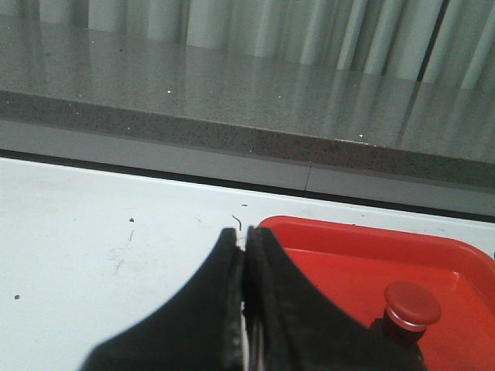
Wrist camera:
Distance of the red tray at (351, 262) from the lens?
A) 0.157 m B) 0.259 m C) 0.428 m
C
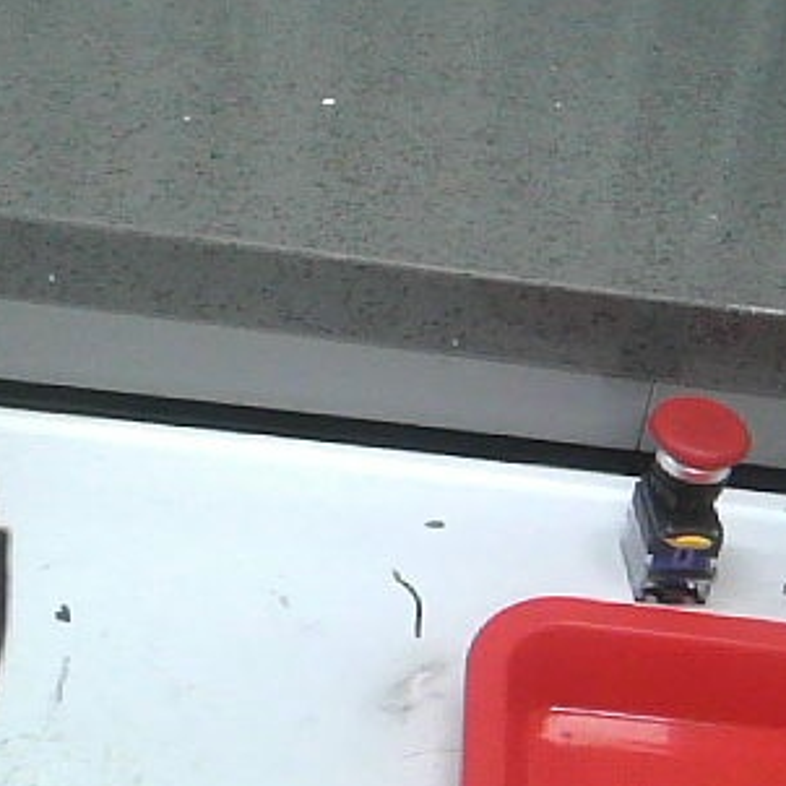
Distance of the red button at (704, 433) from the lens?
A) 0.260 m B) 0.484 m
B
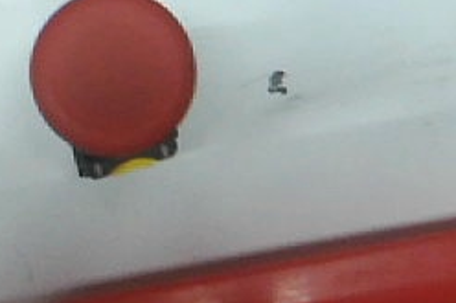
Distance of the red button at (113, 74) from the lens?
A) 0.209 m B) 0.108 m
A
